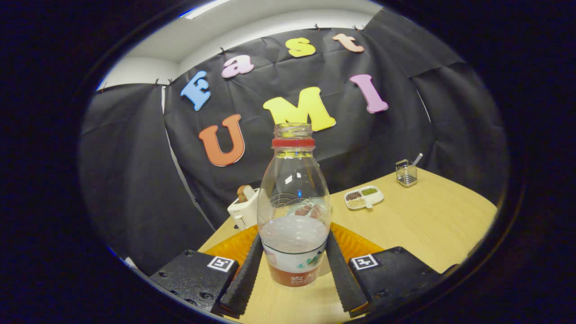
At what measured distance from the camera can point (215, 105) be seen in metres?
0.79

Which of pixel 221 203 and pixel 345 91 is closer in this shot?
pixel 345 91

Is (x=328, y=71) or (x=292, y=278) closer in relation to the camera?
(x=292, y=278)

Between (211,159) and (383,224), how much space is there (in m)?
0.96

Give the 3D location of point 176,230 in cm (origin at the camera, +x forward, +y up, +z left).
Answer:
(63.6, -45.9, 74.0)

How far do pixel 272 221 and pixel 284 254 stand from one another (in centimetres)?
3.5

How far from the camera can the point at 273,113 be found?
77.2 centimetres

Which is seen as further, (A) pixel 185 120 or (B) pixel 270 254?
(A) pixel 185 120

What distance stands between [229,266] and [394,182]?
77.9 centimetres

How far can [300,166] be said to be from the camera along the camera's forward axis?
103mm

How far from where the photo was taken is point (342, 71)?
692 millimetres

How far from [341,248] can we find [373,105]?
0.91 meters

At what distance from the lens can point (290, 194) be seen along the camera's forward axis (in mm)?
99

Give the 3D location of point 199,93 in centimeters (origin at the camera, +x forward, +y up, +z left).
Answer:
(77.3, 61.1, 66.7)

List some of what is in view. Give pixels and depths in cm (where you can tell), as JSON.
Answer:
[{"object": "divided white dish", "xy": [364, 197], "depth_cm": 57.5}, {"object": "white toaster", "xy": [243, 209], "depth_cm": 53.3}, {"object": "table", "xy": [418, 225]}, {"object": "bottle", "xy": [293, 211], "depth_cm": 9.8}, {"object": "small wire holder", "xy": [406, 173]}, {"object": "orange coaster", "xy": [360, 243], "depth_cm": 9.3}]

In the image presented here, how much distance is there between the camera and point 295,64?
71.3 centimetres

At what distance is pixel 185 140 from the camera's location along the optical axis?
2.674ft

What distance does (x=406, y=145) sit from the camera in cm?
72.1
